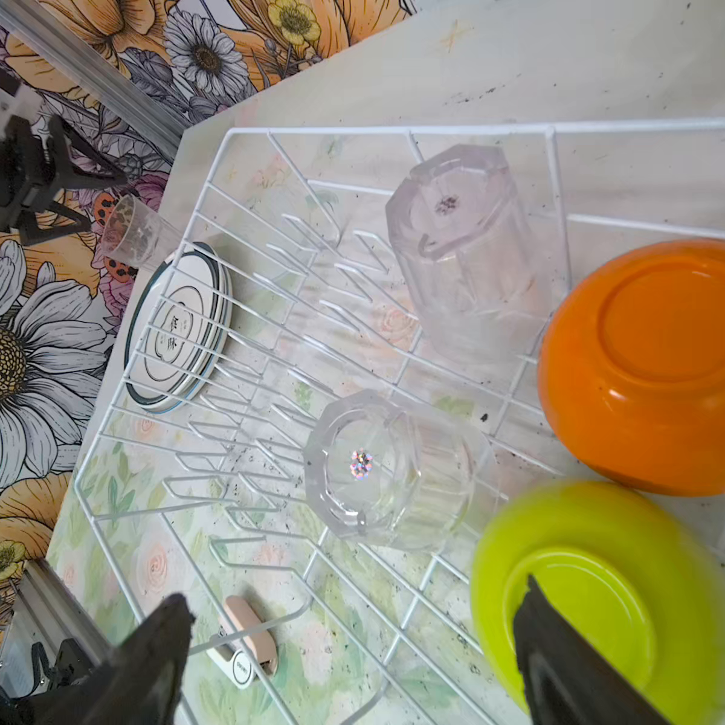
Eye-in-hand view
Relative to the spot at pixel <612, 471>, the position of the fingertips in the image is lower.
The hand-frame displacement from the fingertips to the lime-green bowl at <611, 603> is 9.7 centimeters to the right, 4.7 centimeters down and 3.7 centimeters forward.
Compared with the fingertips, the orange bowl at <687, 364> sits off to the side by 13.2 centimeters to the right.
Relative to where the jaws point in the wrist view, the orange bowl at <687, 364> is 2.3 centimeters up.
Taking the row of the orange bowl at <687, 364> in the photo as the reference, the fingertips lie below it.
